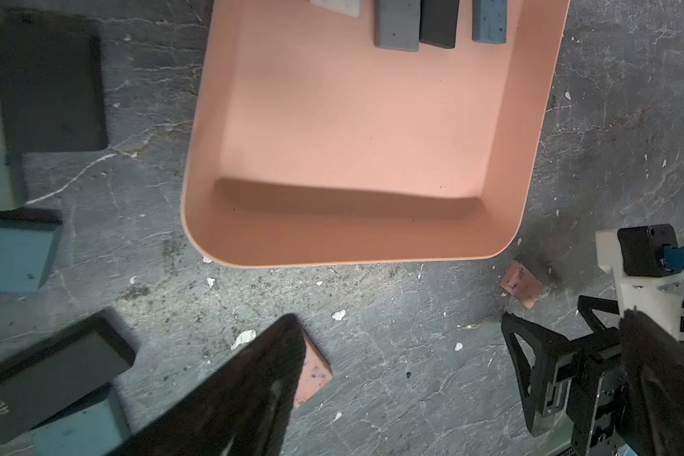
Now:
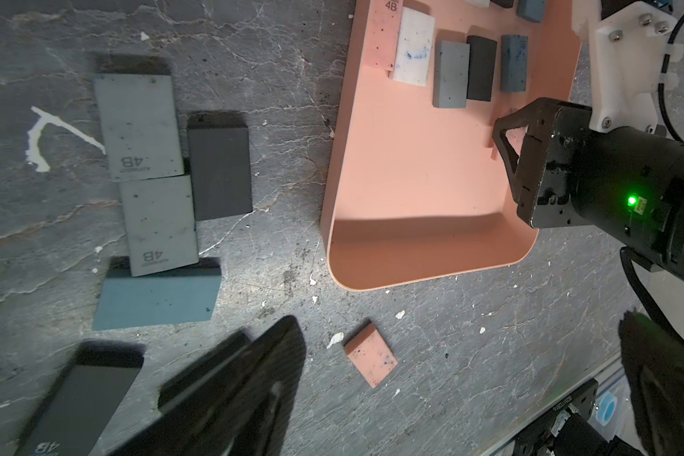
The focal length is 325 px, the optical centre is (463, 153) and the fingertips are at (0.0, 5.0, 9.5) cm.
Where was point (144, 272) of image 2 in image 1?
out of view
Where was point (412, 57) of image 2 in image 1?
out of view
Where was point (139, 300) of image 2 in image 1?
out of view
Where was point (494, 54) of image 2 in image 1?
out of view
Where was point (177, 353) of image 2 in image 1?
[1, 335]
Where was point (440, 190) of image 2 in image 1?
[391, 159]
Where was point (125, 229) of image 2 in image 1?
out of view
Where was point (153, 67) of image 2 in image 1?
out of view
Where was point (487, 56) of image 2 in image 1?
out of view
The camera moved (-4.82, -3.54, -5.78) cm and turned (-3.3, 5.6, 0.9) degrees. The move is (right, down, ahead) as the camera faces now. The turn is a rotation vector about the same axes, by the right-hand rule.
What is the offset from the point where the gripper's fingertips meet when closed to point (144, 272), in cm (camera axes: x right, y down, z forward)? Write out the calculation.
Match in image 1: out of view, so can't triangulate
Estimated depth ≈ 15.4 cm
Right of the camera ≈ -15.1 cm
Down from the camera ≈ 5.3 cm
Offset = (right, down, depth) - fingertips = (-15.1, 5.3, 15.4) - (0.0, 5.0, 9.5) = (-15.1, 0.3, 5.9) cm
Between the fingers? no
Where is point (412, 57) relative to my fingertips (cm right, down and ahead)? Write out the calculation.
Match in image 1: out of view, so can't triangulate
Estimated depth ≈ 21.1 cm
Right of the camera ≈ -3.3 cm
Down from the camera ≈ -5.8 cm
Offset = (right, down, depth) - fingertips = (-3.3, -5.8, 21.1) - (0.0, 5.0, 9.5) = (-3.3, -10.8, 11.6) cm
Between the fingers? no
